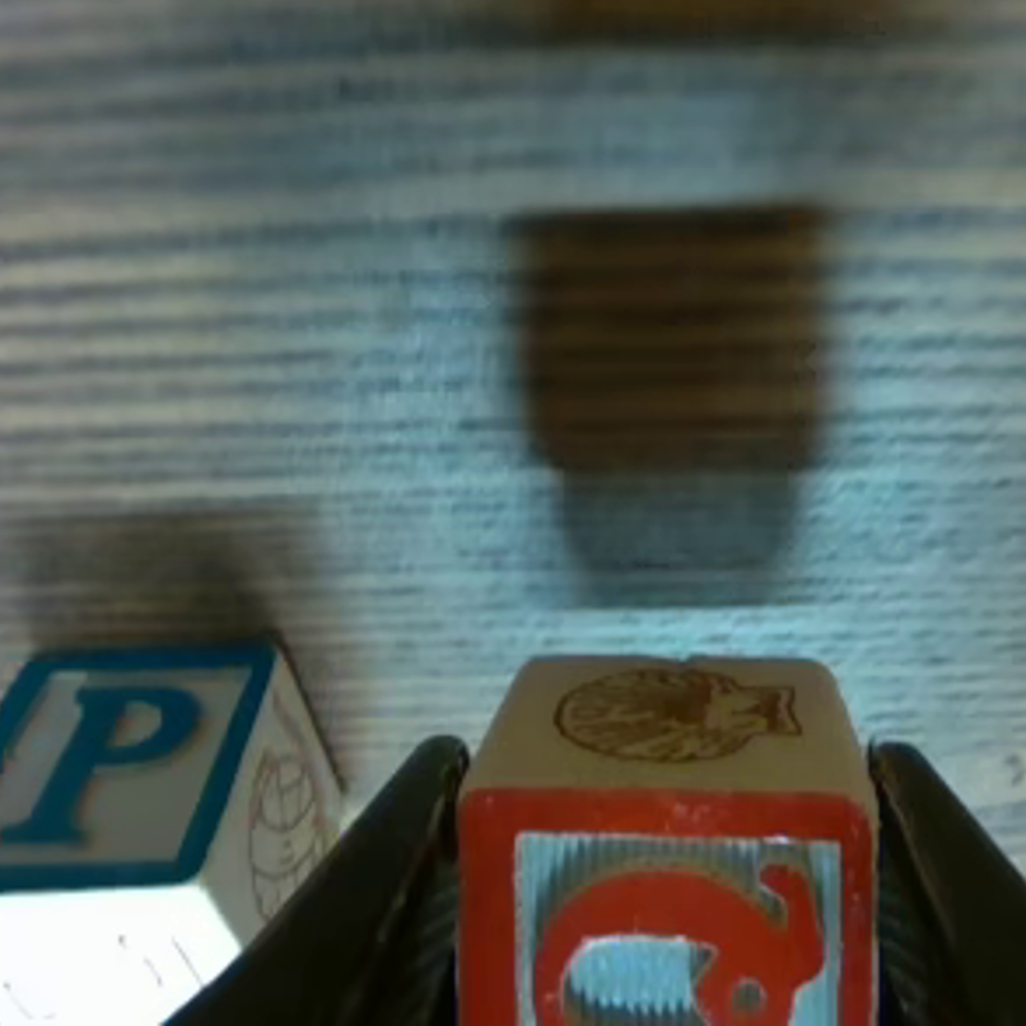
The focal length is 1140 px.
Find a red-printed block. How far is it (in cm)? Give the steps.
Position in the image: (663, 803)
Opposite edges: (460, 842), (873, 842)
Span in pixels = 873 − 460 = 413 px
Actual span ≈ 2.8 cm
Distance from the camera = focal length × actual span ÷ span in pixels = 1140 × 2.8 ÷ 413 = 7.7 cm
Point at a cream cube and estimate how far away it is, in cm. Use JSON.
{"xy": [134, 828], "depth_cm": 10.8}
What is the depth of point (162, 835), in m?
0.107
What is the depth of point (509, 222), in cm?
9.7
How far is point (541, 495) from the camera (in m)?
0.114
